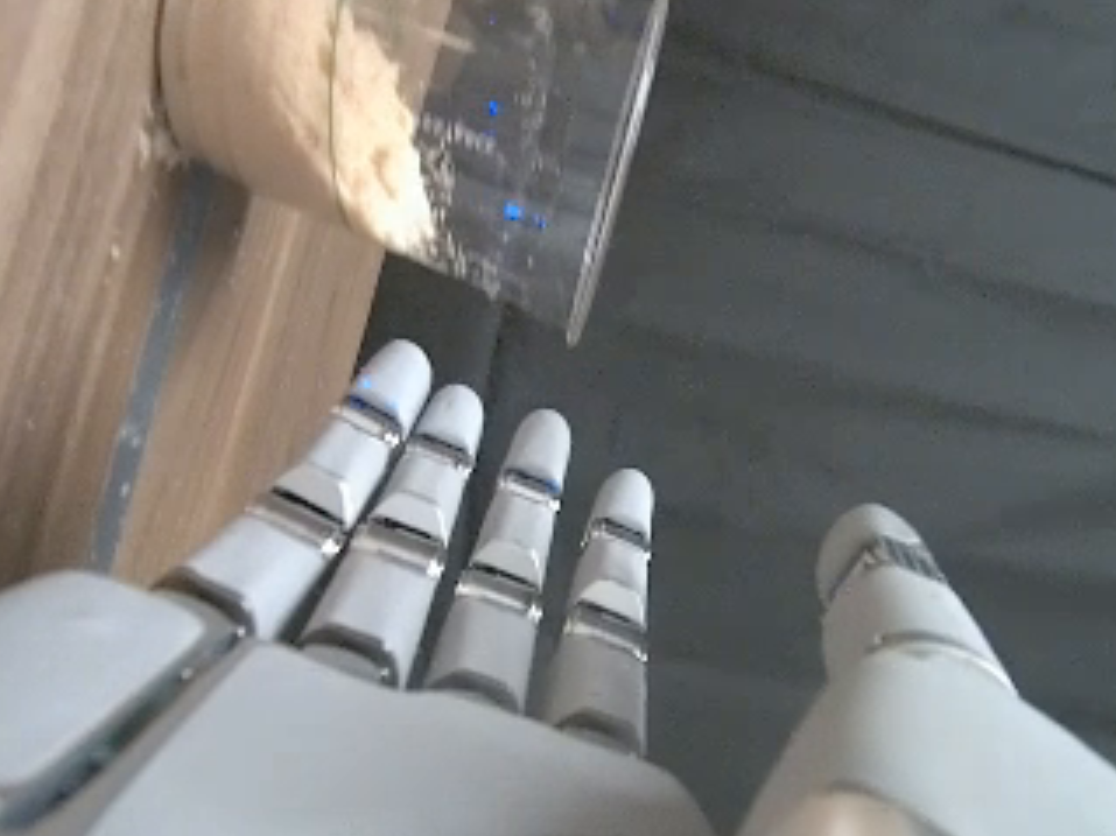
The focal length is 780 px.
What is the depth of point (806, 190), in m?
0.545
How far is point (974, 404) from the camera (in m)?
0.560
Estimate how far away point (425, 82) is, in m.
0.209
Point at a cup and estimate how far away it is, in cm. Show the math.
Pixel: (407, 85)
Edge pixels: (158, 43), (624, 168)
Size in pixels = sqrt((624 - 158)**2 + (168 - 43)**2) = 482 px
True size ~ 12.4 cm
Depth = focal length * true size / size in pixels = 780 * 12.4 / 482 = 20.1 cm
